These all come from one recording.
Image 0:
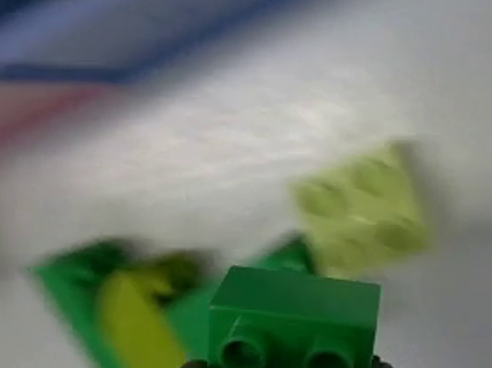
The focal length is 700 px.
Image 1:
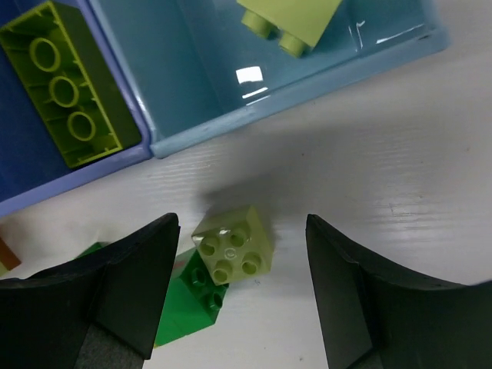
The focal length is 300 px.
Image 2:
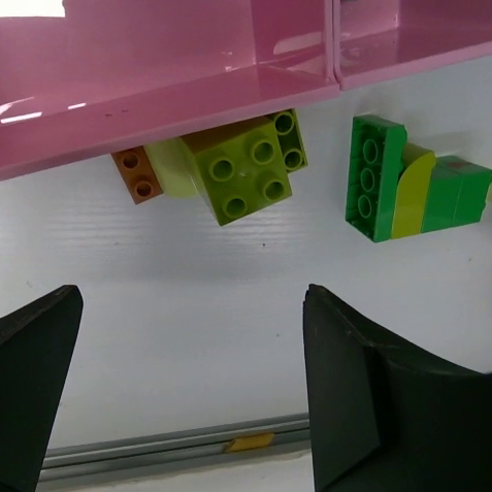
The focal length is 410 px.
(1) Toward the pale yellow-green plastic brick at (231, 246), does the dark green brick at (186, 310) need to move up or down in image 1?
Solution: Up
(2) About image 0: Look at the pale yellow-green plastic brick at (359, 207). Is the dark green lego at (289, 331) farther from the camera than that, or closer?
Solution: Closer
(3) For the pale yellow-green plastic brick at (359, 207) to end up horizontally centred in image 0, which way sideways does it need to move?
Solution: Left
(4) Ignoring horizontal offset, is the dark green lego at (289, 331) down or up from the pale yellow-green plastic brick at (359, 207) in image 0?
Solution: Down
